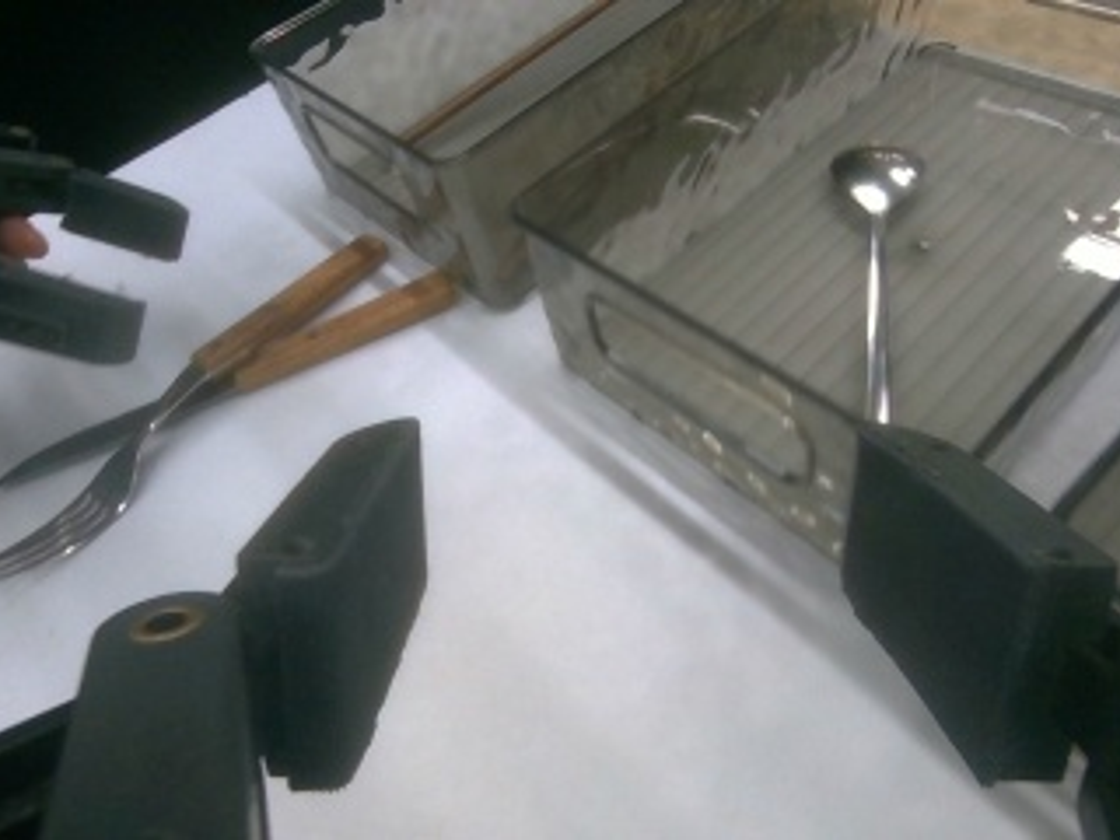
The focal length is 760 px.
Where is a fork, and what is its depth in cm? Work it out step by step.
Pixel: (313, 292)
Opposite edges: (10, 575), (360, 238)
Size in the image = sqrt((360 - 10)^2 + (575 - 238)^2) = 486 px
Actual size: about 19.4 cm
Depth = focal length * actual size / size in the image = 760 * 19.4 / 486 = 30.3 cm
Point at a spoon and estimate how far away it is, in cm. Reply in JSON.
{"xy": [880, 169], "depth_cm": 32.1}
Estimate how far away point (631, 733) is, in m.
0.22
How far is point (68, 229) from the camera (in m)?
0.29
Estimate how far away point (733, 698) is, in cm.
21.7
